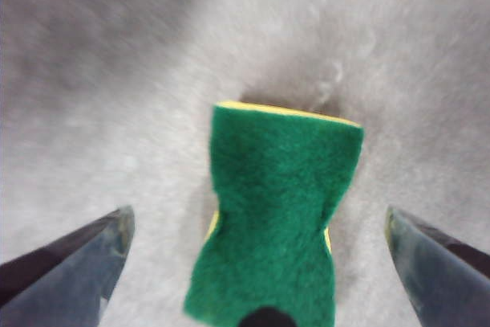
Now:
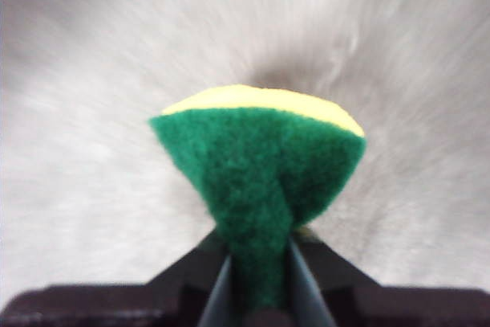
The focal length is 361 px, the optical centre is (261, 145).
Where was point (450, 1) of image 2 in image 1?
[412, 42]
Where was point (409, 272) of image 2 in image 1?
[393, 265]
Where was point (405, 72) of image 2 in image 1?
[380, 98]
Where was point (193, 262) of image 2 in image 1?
on the gripper
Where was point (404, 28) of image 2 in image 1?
[378, 64]
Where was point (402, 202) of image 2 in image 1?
[384, 204]
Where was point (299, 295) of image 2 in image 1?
on the gripper
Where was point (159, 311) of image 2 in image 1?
on the gripper
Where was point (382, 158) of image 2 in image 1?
[366, 168]
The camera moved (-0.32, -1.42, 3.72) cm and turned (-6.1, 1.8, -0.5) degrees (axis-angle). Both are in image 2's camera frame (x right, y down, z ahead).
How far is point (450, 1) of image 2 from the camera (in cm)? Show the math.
Same point in image 1: (412, 42)
Lens distortion: small
With the camera's turn undone = (412, 42) rotated by (6.1, -1.8, 0.5) degrees = (405, 2)
Disparity in x = 405 − 450 = -45 px
Pixels from centre = 405 − 261 = 144 px
Depth = (focal length × move right − pixels from centre × move ahead) ÷ disparity = (361 × (-0.32) − 144 × 3.72) ÷ (-45) = (-115.52 − 535.68) ÷ (-45) = -651.2 ÷ (-45) = 14.5 cm
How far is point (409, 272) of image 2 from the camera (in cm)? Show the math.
Same point in image 1: (393, 265)
Lens distortion: small
With the camera's turn undone = (393, 265) rotated by (6.1, -1.8, 0.5) degrees = (376, 224)
Disparity in y = 224 − 272 = -48 px
Pixels from centre = 224 − 145 = 79 px
Depth = (focal length × move down − pixels from centre × move ahead) ÷ disparity = (361 × (-1.42) − 79 × 3.72) ÷ (-48) = (-512.62 − 293.88) ÷ (-48) = -806.5 ÷ (-48) = 16.8 cm
